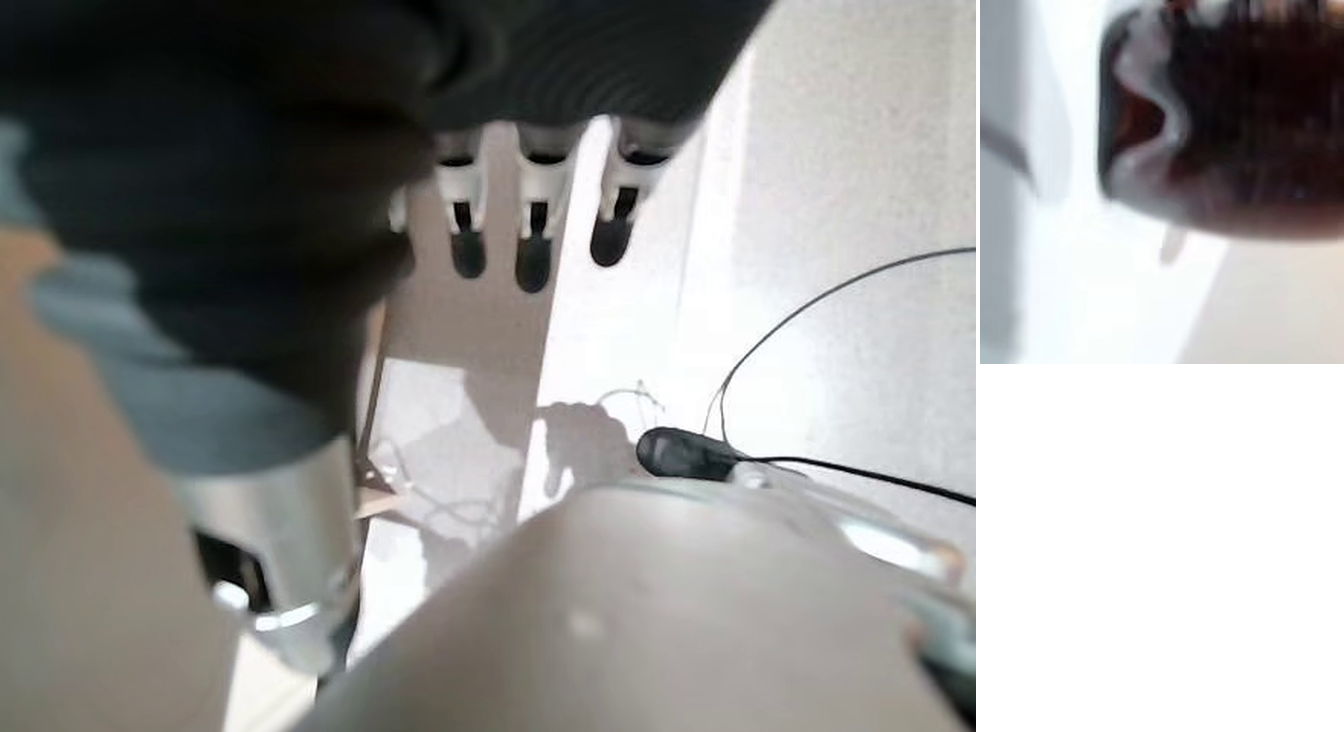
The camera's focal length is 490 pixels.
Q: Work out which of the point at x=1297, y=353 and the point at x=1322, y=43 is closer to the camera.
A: The point at x=1322, y=43 is in front.
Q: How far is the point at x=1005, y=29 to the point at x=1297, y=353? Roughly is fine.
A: Best guess: 48 cm.
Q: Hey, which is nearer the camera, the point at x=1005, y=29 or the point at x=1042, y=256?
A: The point at x=1005, y=29 is closer.
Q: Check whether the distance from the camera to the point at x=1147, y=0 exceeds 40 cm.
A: no
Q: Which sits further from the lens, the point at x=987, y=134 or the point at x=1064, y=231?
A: That's the point at x=1064, y=231.
